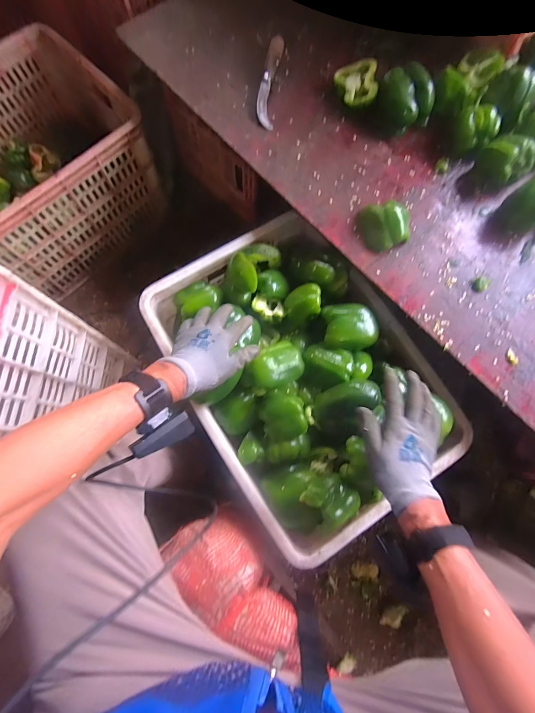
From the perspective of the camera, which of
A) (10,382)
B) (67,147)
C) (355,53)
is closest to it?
(10,382)

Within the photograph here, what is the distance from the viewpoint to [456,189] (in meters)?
0.592

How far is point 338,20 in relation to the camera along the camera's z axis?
0.693 metres

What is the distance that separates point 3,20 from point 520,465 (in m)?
2.240

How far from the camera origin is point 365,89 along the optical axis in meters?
0.601

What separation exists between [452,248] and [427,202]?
9.6 centimetres

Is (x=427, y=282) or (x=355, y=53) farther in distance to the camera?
(x=355, y=53)

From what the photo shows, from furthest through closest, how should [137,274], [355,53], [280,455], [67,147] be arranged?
[67,147] > [137,274] > [355,53] > [280,455]

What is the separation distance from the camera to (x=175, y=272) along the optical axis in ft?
1.881

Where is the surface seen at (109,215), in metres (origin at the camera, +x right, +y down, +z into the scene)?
(-0.395, -0.354, 0.835)

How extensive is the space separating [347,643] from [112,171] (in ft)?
3.812

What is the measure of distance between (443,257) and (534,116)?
29.2 cm

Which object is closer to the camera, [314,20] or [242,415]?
[242,415]

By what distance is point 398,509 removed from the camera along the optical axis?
39.5cm

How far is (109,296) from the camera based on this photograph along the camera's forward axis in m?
0.917

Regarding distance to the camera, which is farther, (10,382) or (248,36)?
(248,36)

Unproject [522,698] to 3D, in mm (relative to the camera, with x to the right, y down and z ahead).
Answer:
(197, 264, 257)

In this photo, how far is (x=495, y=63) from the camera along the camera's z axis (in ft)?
2.024

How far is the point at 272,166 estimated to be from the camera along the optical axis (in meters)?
0.583

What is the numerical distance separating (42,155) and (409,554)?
3.918 feet

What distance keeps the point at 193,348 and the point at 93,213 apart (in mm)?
602

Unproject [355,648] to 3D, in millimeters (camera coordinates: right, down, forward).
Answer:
(191, 630, 721)

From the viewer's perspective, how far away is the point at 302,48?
0.676 m
